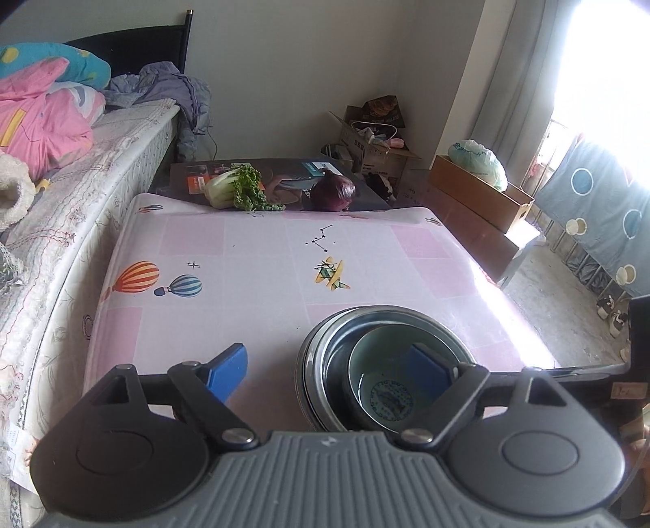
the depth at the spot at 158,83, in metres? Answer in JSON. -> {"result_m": 1.029}
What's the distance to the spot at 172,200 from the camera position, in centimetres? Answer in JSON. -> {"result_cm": 55.5}
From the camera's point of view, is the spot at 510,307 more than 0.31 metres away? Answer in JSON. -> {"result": true}
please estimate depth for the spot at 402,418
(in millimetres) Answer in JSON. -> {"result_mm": 264}
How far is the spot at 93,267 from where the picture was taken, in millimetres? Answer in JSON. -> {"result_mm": 448}
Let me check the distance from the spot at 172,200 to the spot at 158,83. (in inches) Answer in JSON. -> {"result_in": 39.4}
